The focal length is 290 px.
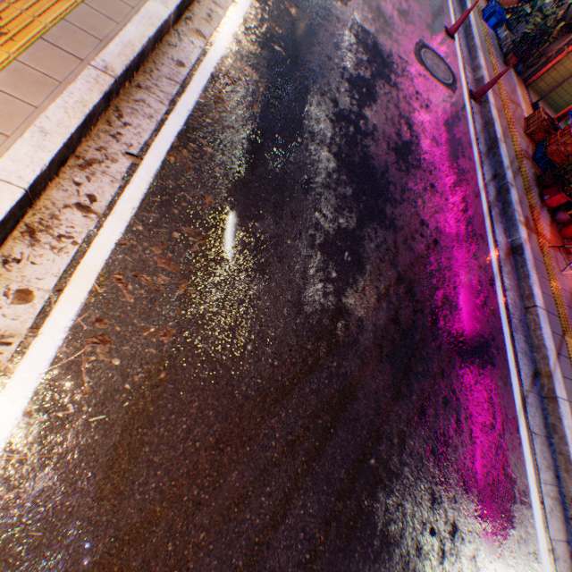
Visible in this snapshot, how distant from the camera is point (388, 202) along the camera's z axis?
4113 mm

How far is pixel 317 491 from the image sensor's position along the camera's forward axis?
2.32 metres

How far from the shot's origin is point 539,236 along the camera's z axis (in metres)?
5.54

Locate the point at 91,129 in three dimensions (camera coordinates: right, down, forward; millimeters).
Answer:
(-1677, -1353, 2467)

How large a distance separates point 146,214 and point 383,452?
308 centimetres

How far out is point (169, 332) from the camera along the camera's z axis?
2.24 m

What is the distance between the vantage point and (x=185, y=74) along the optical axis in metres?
3.23

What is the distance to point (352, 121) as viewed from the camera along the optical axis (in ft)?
14.5

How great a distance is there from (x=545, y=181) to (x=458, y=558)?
739cm

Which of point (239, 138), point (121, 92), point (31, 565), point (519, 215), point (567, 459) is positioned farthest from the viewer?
point (519, 215)

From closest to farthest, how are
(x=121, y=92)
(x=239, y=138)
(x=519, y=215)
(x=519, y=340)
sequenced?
(x=121, y=92) < (x=239, y=138) < (x=519, y=340) < (x=519, y=215)

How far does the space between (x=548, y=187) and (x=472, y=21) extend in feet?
22.2

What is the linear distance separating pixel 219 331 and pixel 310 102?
3594mm

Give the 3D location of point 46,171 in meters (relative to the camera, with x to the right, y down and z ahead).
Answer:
(-1.75, -0.84, 2.09)

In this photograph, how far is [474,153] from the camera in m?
6.08

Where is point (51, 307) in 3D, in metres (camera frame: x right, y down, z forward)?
(-1.61, 0.15, 1.97)

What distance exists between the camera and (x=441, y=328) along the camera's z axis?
3672 mm

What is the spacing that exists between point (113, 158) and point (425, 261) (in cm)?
387

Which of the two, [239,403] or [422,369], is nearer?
[239,403]

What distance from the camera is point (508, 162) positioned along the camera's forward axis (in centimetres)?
621

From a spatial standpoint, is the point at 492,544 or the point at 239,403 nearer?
the point at 239,403

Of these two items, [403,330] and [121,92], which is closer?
[121,92]

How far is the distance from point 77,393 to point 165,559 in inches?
46.4
